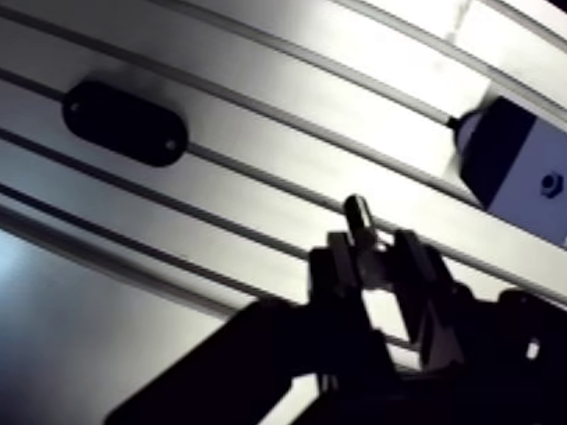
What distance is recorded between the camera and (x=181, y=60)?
0.382 meters

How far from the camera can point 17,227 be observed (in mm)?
431

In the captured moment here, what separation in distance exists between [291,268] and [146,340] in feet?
0.490

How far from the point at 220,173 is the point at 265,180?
36 mm

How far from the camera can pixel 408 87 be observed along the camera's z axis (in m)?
0.387

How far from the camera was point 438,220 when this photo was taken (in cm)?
43.1

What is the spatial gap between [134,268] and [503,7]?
14.77 inches

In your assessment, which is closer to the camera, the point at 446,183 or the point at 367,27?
the point at 367,27

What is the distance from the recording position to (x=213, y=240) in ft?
1.447

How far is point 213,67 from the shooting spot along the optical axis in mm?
384

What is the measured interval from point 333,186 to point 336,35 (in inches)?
4.63

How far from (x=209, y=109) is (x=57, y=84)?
126 mm

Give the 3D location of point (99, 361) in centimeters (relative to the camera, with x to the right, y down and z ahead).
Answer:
(-17.6, 14.4, 47.9)

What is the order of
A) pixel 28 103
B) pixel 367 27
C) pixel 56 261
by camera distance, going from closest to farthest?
pixel 367 27 → pixel 28 103 → pixel 56 261

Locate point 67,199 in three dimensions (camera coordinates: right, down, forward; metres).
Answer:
(-0.183, -0.010, 0.428)

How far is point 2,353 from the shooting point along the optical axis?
0.482 meters

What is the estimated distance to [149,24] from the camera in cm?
37.1

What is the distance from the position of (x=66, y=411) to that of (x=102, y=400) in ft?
0.175

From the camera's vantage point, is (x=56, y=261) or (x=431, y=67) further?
(x=56, y=261)

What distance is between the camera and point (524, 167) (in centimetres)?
33.8

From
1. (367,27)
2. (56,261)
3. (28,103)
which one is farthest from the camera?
(56,261)

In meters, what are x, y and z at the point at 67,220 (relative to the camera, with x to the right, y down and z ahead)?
(-0.187, 0.008, 0.438)

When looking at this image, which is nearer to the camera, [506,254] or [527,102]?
[527,102]
